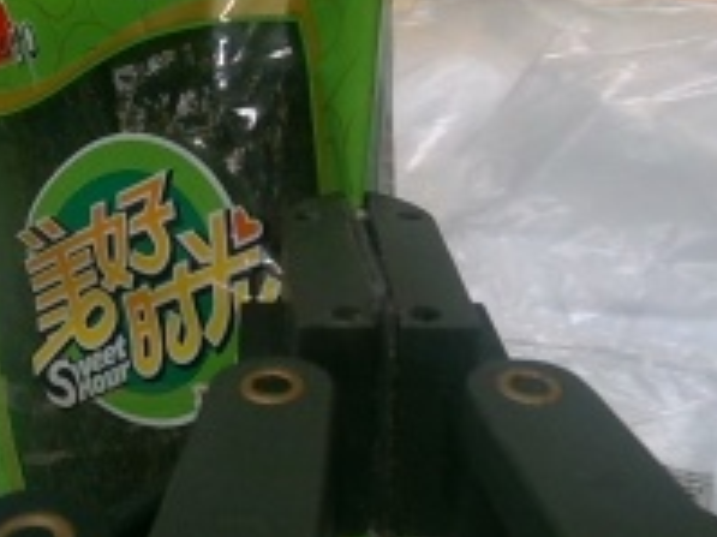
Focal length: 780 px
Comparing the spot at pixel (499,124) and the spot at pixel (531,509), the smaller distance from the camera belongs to the spot at pixel (531,509).
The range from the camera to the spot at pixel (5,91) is 0.141 metres.
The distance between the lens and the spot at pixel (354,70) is 0.114 metres.
